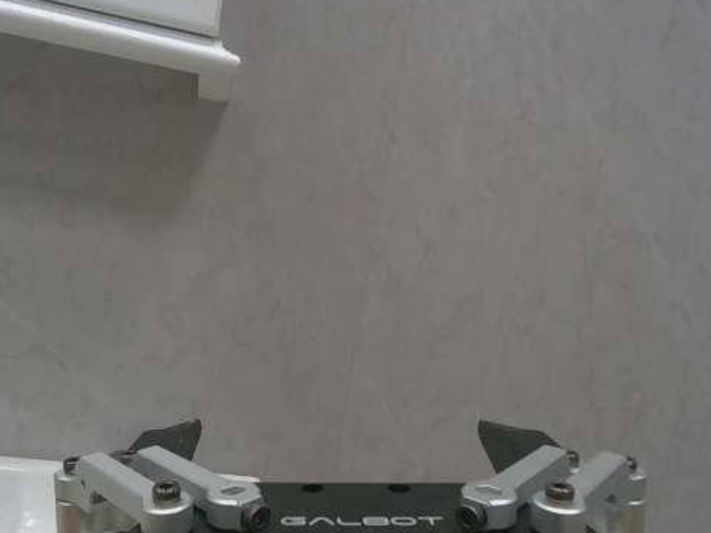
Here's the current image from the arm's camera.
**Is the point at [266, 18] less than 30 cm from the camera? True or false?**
False

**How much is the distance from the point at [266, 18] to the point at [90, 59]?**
~16.2 cm

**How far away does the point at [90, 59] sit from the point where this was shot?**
~50.3 cm

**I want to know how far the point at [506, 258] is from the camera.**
~61.5 cm

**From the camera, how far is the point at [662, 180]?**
~65.3 cm

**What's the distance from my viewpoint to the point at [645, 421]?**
~67.0 cm

